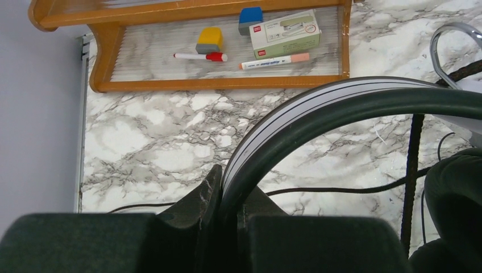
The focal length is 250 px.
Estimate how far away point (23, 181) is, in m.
0.418
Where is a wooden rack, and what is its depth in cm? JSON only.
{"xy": [107, 17], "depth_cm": 36.0}
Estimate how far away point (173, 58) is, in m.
0.512
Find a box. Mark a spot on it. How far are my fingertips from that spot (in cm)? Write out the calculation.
Where the fingertips would meet: at (231, 170), depth ≈ 14.9 cm
Box: at (286, 35), depth ≈ 40.5 cm
Ahead = object depth - fingertip depth = 40.5 - 14.9 = 25.6 cm
Right of the fingertips ≈ 7.9 cm
Down from the fingertips ≈ -19.0 cm
Straight-line distance = √(ahead² + right² + down²) = √(25.6² + 7.9² + (-19.0)²) = 32.8 cm
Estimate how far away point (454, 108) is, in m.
0.072
